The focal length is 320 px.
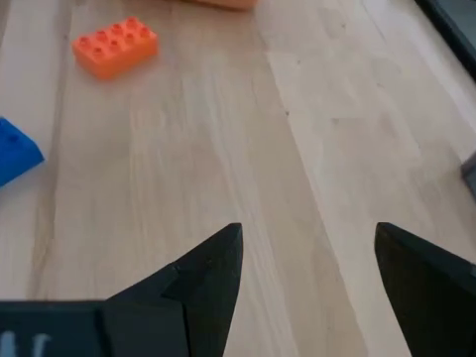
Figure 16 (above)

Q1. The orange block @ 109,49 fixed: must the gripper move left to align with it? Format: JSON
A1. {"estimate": true}

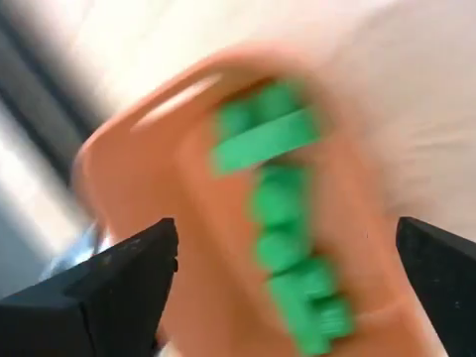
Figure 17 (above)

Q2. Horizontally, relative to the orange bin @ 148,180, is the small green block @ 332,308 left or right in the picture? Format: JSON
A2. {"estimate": "right"}

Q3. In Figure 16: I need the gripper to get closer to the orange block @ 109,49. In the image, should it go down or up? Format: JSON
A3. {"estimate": "up"}

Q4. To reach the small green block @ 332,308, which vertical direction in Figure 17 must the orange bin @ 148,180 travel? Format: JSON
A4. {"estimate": "down"}

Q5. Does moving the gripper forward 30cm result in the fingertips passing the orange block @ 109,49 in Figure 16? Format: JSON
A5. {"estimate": true}

